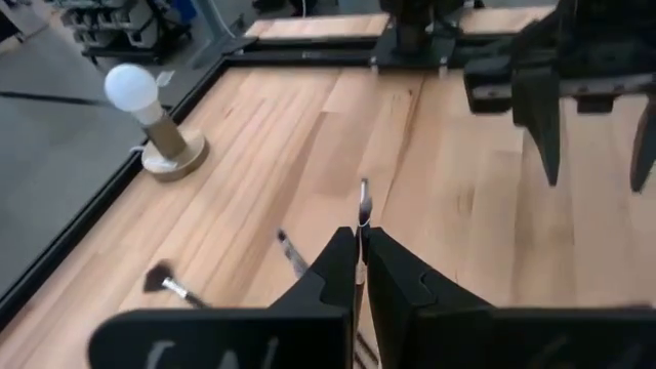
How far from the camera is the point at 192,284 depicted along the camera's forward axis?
369 mm

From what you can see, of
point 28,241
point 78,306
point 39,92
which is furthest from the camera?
point 39,92

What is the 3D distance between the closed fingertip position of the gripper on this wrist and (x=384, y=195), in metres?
0.284

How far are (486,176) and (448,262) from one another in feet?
0.384

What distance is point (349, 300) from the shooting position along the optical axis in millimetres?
63

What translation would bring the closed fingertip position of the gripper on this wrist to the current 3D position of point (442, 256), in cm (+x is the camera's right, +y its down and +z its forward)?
(10.0, 4.9, 21.8)

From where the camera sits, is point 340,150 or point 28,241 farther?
point 28,241

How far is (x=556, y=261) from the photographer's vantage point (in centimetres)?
30.1

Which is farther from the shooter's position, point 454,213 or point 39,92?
point 39,92

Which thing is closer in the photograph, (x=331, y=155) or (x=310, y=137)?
(x=331, y=155)

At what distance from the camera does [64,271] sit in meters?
0.423

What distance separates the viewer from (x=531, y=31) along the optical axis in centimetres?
43.1

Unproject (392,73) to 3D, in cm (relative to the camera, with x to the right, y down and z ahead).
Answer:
(9.9, -18.4, 53.3)

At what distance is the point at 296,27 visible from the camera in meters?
0.691

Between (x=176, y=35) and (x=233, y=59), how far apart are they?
8.512 feet

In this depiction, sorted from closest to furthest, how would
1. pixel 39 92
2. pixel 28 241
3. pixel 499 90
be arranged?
pixel 499 90 < pixel 28 241 < pixel 39 92

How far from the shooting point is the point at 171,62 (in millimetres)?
2672

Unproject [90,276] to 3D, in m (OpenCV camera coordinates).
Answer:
(-0.297, 0.110, 0.407)

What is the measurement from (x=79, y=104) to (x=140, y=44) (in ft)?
2.191

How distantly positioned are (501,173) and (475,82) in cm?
13.7

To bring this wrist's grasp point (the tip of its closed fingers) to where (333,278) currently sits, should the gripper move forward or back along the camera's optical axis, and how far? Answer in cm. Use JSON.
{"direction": "back", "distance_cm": 3.9}

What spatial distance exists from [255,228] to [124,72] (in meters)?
0.246

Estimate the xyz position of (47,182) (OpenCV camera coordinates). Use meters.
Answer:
(-1.726, -0.027, 2.004)

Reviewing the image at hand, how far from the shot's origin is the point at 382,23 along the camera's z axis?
0.621m

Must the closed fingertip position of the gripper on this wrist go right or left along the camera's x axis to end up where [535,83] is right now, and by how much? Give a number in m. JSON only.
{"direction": "right", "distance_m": 0.136}

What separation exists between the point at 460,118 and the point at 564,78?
7.88 inches

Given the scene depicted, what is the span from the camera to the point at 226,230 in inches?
16.04
